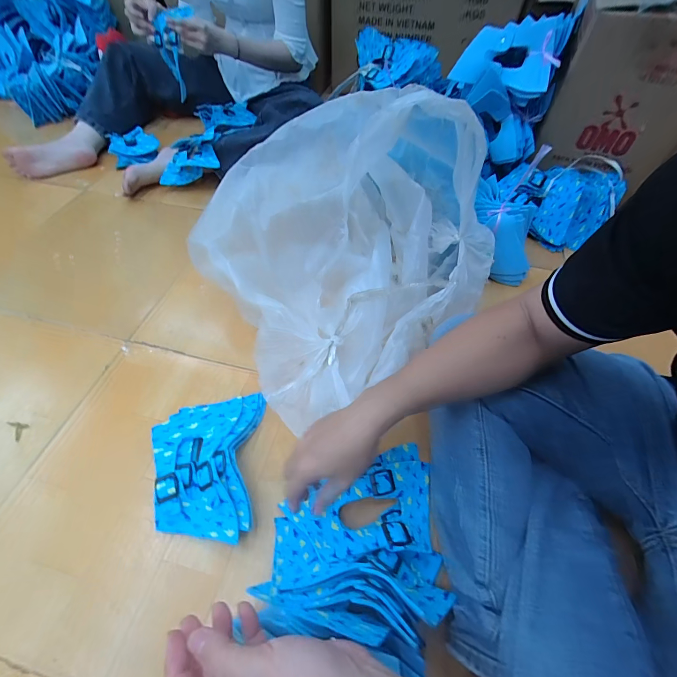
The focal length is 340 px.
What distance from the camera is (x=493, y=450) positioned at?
380mm

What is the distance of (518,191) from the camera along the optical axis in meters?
0.743

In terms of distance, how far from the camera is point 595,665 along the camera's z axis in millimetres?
256

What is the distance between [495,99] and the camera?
684mm

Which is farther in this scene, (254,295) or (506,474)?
(254,295)

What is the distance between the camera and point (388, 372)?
1.489ft

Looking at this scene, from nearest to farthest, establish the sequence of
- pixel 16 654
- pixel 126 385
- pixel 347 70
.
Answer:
1. pixel 16 654
2. pixel 126 385
3. pixel 347 70

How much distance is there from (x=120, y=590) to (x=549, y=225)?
97.5cm

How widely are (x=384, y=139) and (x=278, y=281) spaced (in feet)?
0.877

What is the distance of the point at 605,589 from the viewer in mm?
308

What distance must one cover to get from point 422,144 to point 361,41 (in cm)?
57.1

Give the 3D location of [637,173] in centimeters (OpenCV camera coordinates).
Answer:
(64.5, -35.5, 72.6)

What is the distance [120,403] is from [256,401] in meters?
0.220

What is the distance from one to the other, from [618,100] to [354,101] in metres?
0.545

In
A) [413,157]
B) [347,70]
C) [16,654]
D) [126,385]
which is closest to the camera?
[16,654]

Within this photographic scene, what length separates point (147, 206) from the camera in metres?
0.869

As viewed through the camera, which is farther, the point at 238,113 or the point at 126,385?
the point at 238,113

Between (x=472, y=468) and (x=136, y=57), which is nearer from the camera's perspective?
(x=472, y=468)

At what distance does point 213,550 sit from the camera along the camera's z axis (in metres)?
0.418

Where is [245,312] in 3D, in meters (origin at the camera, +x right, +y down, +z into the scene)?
(-0.164, -0.045, 0.594)

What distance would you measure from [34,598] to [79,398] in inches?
10.52

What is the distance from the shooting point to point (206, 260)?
54.6cm

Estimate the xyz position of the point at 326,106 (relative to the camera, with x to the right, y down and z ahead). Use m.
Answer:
(-0.020, -0.396, 0.575)
